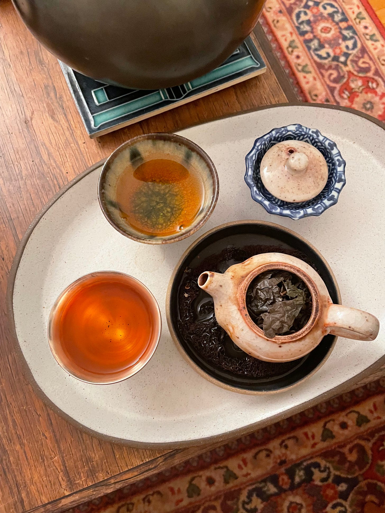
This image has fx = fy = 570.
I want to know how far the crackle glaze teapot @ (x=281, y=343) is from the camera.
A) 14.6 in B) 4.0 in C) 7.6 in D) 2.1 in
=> A) 14.6 in
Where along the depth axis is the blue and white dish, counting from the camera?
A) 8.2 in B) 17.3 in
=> B) 17.3 in
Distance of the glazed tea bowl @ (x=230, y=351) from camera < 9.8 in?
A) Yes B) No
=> B) No
